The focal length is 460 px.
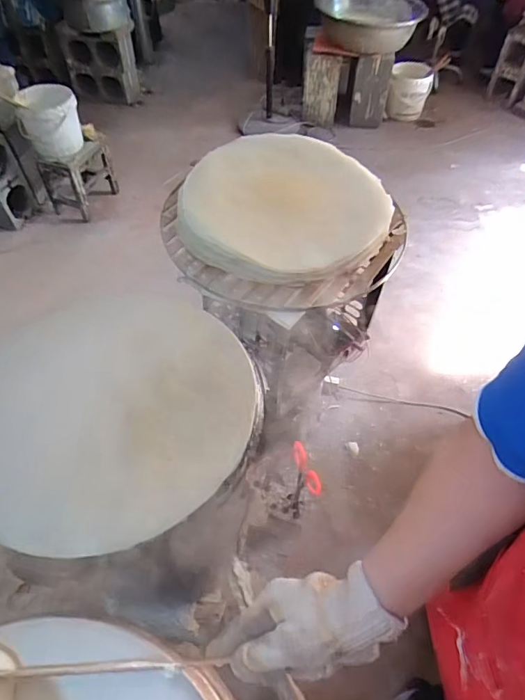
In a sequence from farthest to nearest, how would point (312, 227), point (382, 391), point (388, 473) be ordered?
point (382, 391), point (388, 473), point (312, 227)

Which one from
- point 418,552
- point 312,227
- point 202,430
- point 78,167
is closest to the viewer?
point 418,552

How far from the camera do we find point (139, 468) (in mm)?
535

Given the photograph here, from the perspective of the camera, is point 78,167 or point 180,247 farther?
point 78,167

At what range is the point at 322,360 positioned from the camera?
48.68 inches

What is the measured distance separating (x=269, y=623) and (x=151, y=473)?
0.685 feet

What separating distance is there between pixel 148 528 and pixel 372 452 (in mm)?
1163

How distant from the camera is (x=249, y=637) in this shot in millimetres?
407

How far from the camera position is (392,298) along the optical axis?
2012mm

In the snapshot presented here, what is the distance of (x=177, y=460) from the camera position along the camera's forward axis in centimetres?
55.0

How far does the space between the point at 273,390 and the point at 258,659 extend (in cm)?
79.2

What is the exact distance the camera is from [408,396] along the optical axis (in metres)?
1.708

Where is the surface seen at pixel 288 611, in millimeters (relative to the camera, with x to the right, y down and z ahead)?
(22, 221, 391)

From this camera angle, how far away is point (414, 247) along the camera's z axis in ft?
7.486

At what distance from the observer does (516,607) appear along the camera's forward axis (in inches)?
15.38

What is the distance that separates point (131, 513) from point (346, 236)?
0.602 m

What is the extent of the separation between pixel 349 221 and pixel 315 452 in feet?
2.820

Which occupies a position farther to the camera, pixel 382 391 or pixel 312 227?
pixel 382 391

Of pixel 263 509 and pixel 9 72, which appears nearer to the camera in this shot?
pixel 263 509

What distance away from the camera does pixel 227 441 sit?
0.576 metres

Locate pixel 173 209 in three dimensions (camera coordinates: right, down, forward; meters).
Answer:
(-0.176, -0.277, 0.912)

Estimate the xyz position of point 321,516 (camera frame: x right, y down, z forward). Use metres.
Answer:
(0.172, 0.488, 1.357)

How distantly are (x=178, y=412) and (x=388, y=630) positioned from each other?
335mm
